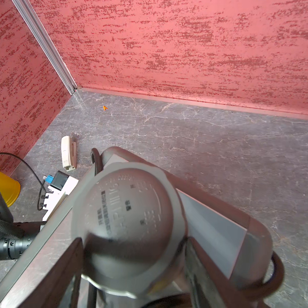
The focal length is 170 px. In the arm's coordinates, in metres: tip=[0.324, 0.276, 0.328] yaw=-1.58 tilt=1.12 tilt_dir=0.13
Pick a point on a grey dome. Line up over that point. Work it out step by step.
Grey dome: at (128, 213)
Going straight down, the gripper lands at: (132, 249)
Offset right in the image ≈ 0.003 m
Offset up in the image ≈ 0.013 m
Image right, in the arm's axes = (cos(yaw), sin(yaw)) = (cos(-1.58), sin(-1.58)) = (-0.009, -1.000)
Image up, in the arm's axes = (-sin(yaw), cos(yaw)) = (1.000, -0.009)
Move = offset right · image right + offset up · image up = 0.003 · (-0.009, -1.000) + 0.013 · (1.000, -0.009) = (0.013, -0.003) m
Goal = tip + move = (0.324, 0.276) + (0.013, -0.003) = (0.337, 0.273) m
Distance to move = √(0.013² + (-0.003)²) = 0.013 m
Lined up already (within 0.02 m)? 0.013 < 0.02, so yes
